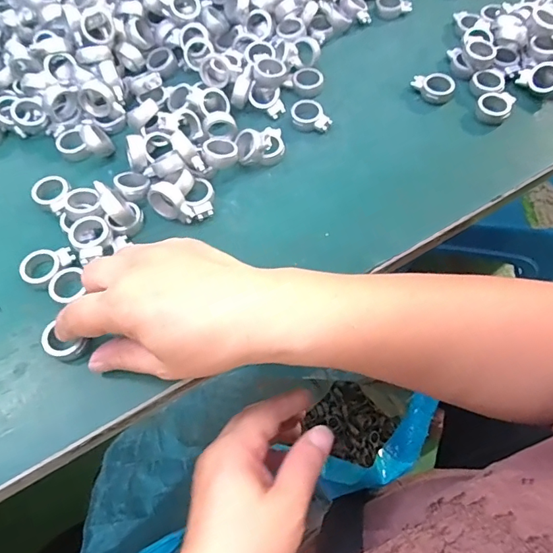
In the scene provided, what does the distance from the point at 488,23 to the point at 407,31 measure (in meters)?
0.069

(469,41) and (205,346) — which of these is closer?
(205,346)

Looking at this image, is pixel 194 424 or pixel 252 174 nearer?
pixel 252 174

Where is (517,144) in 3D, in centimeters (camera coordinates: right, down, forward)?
(19.0, -10.4, 35.4)

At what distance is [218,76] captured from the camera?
0.374 meters

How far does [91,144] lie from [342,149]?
0.190m

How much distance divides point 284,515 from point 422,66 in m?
0.369

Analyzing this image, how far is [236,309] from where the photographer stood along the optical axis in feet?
0.747

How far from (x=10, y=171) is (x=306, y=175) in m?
0.230

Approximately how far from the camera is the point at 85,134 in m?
0.340

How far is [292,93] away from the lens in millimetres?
383

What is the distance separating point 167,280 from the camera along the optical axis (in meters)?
0.231

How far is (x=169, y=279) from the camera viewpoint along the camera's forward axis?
232 millimetres

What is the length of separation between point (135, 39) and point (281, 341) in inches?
12.07

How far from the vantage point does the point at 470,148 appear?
13.87 inches

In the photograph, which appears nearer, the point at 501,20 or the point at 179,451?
the point at 501,20

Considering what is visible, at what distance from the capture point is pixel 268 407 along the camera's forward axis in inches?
11.47

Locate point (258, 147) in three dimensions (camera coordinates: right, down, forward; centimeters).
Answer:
(-1.3, -9.4, 33.2)

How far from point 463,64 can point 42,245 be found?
0.360 metres

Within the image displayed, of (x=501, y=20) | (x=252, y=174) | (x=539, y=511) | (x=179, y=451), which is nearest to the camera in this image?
(x=539, y=511)

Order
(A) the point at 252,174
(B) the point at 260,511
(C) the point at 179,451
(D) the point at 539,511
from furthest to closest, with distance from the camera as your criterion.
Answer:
(C) the point at 179,451, (A) the point at 252,174, (B) the point at 260,511, (D) the point at 539,511

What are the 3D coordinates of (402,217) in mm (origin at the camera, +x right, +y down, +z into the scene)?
(90, -42, 323)

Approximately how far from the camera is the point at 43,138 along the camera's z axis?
0.371 meters
